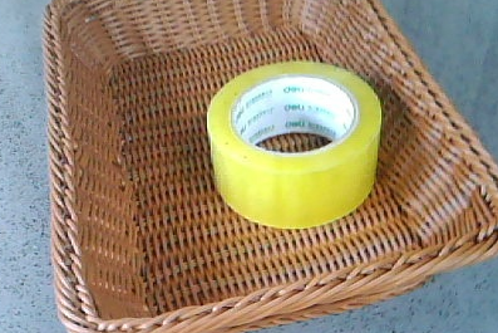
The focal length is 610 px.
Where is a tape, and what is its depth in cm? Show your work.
Pixel: (291, 190)
Opposite edges: (211, 145), (378, 145)
Size in pixels = 378 - 211 = 167 px
Real size: about 10.1 cm
Depth = focal length * real size / size in pixels = 610 * 10.1 / 167 = 36.9 cm
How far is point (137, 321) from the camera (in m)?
0.29
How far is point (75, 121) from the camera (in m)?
0.41
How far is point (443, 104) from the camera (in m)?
0.38
